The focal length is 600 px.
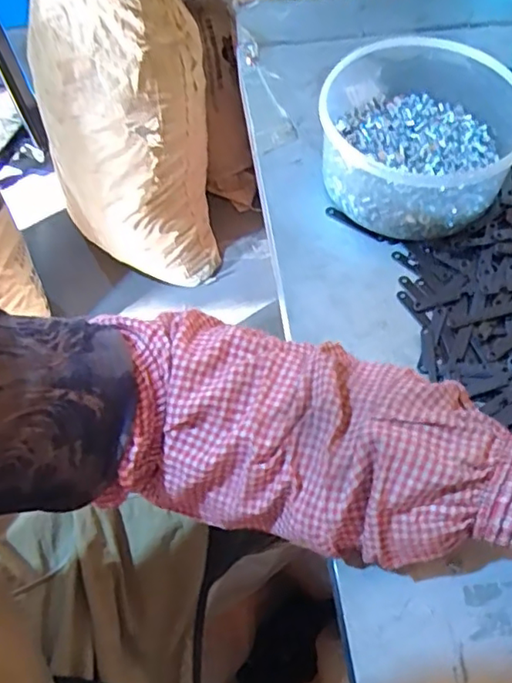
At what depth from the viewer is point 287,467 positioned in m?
0.31

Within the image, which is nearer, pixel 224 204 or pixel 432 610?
pixel 432 610

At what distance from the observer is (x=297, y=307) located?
1.414 feet

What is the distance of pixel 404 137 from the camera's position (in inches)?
19.09

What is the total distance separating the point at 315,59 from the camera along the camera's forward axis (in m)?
0.57

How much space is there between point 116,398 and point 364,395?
0.13m

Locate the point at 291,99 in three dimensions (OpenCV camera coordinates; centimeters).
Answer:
(3.3, -21.3, 55.0)

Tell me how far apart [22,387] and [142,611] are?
1.066ft

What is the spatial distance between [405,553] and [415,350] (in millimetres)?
154

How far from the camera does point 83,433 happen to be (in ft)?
0.96

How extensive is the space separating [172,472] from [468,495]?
0.517ft

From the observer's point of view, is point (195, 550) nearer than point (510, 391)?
No

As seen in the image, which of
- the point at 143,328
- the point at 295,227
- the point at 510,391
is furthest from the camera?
the point at 295,227

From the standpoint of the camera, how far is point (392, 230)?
44.8 cm

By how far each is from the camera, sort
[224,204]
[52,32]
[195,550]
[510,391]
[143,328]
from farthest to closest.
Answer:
[224,204] → [52,32] → [195,550] → [510,391] → [143,328]

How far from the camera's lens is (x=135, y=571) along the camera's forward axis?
514 millimetres

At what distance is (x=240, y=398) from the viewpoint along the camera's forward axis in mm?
321

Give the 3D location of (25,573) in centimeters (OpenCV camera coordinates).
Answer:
(-18.0, 18.2, 46.3)

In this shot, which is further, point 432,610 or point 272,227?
point 272,227

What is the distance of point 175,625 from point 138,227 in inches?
37.69

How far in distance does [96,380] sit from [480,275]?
278 millimetres

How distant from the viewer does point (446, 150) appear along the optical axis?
1.541ft

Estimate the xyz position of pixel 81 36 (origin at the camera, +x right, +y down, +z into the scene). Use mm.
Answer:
(-274, -478, 1012)
